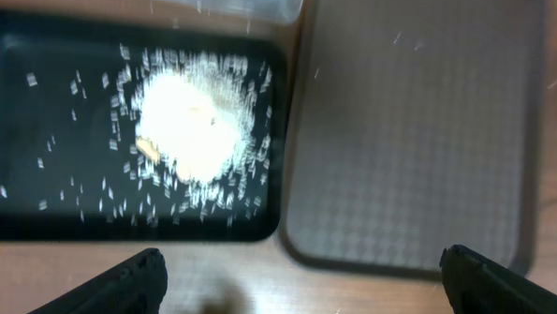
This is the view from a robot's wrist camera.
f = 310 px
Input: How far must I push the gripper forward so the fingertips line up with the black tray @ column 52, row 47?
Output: 224 mm
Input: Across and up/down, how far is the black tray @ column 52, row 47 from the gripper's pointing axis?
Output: left 232 mm, up 39 mm
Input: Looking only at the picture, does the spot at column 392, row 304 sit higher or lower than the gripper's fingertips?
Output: lower
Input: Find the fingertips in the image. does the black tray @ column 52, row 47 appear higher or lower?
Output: higher
